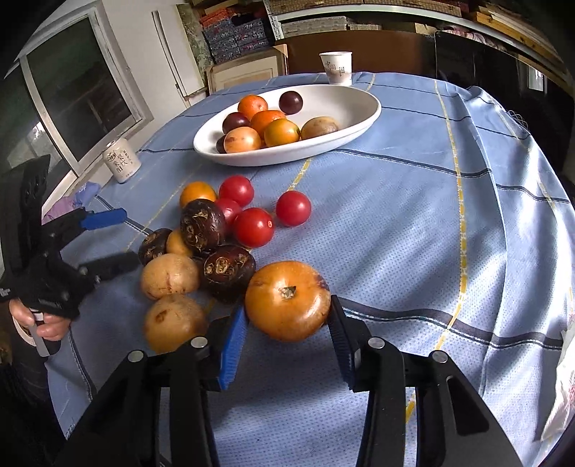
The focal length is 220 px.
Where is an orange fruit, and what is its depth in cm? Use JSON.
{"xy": [288, 300], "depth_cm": 10.1}
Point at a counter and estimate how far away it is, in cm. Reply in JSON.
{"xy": [413, 201], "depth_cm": 16.2}
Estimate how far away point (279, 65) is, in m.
1.00
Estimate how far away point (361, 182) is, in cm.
18.7
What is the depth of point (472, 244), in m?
0.12
